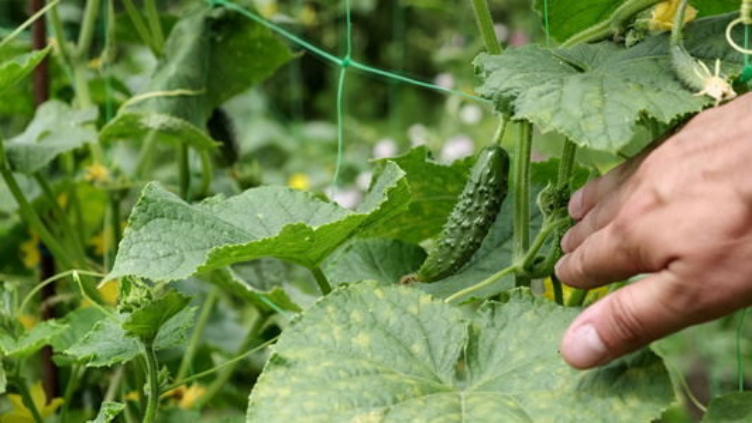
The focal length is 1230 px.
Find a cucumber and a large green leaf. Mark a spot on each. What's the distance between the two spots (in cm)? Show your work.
Cucumber: pixel (470, 216), depth: about 73.4 cm
Large green leaf: pixel (246, 229), depth: about 72.9 cm
Difference in the image plane: about 13.4 cm
Depth difference = 73.4 - 72.9 = 0.5 cm
Distance = sqrt(difference in the image plane^2 + depth difference^2) = sqrt(13.4^2 + 0.5^2) = 13.4 cm
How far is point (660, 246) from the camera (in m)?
0.569
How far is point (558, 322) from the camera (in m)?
0.671
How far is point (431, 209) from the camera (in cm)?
87.5
